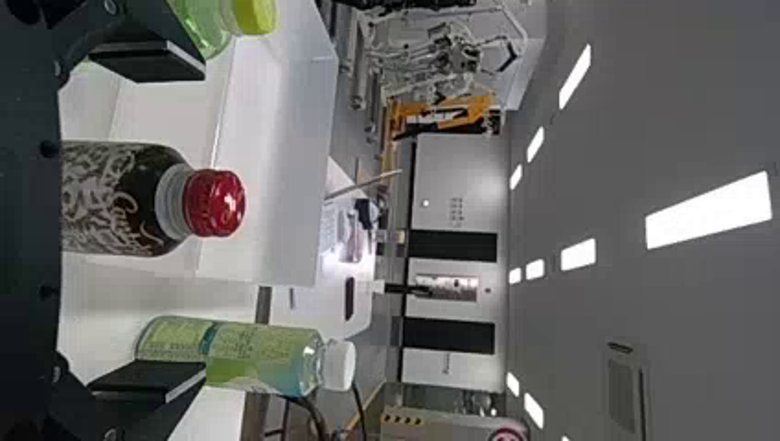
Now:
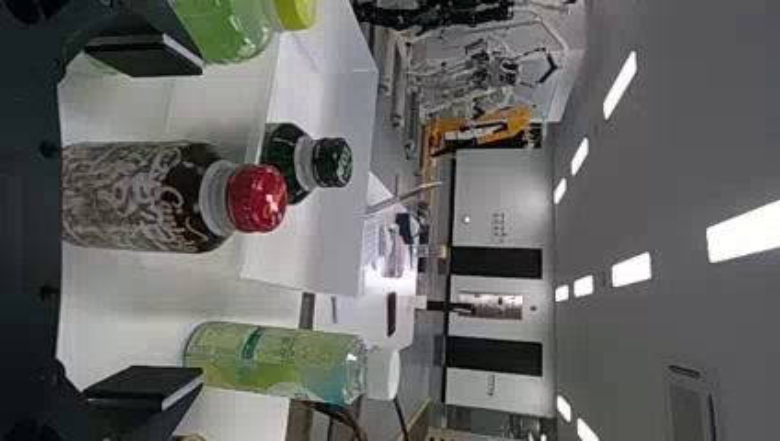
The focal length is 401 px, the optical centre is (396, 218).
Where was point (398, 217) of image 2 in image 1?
[357, 203]
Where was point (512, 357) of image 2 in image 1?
[466, 337]
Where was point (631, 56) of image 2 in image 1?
[587, 48]
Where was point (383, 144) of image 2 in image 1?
[343, 127]
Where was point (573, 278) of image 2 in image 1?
[525, 261]
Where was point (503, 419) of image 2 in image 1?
[456, 396]
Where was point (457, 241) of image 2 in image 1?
[415, 224]
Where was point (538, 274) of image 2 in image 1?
[492, 258]
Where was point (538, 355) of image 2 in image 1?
[490, 335]
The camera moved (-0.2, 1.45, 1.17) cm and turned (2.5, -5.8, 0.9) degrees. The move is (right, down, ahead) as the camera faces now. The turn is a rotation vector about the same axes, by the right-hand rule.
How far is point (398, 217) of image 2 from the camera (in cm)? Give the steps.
Match in image 1: (357, 203)
Lens distortion: small
Corrected for the turn = (357, 203) rotated by (-2.5, 5.8, -0.9) degrees = (398, 221)
Shift in y = 221 - 217 = 4 px, too small to triangulate
Depth ~ 161.2 cm
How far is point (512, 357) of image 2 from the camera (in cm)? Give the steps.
Match in image 1: (466, 337)
Lens distortion: small
Corrected for the turn = (466, 337) rotated by (-2.5, 5.8, -0.9) degrees = (512, 358)
Shift in y = 358 - 357 = 1 px, too small to triangulate
Depth ~ 993.0 cm
